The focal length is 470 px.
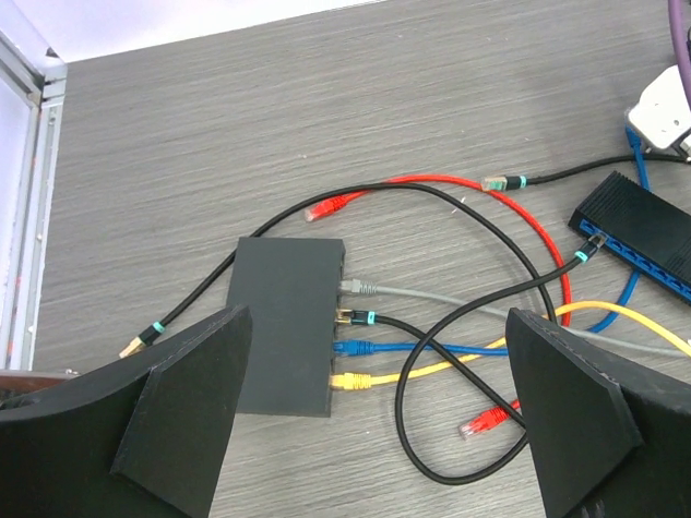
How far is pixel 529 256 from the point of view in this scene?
1.431ft

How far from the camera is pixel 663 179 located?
452 mm

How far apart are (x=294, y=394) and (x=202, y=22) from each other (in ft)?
1.65

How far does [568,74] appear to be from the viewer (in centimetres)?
52.5

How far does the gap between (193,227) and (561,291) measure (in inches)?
14.55

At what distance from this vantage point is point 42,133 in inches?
23.81

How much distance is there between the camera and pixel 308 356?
400 mm

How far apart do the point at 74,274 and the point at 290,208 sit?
0.23m

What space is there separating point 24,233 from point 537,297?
555 millimetres

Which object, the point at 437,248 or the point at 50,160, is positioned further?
the point at 50,160

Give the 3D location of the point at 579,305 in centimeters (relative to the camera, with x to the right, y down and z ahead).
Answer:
(19.3, 3.9, 37.2)

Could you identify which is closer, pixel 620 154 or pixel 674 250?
pixel 674 250

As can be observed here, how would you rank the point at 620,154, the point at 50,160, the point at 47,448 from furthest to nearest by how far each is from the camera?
the point at 50,160
the point at 620,154
the point at 47,448

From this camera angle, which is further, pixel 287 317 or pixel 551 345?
pixel 287 317

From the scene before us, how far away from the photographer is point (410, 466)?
0.38 m

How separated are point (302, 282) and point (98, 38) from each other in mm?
462

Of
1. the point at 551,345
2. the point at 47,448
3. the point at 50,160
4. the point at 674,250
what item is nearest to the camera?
the point at 47,448

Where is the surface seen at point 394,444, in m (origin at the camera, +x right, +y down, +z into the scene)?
(0.041, 0.152, 0.384)

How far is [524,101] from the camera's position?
51.6 centimetres

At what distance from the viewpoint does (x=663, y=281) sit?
0.39 m

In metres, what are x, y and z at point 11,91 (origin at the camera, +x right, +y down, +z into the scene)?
(-0.423, -0.214, 0.634)

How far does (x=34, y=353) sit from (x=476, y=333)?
16.27 inches

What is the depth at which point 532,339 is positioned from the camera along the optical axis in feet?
0.40
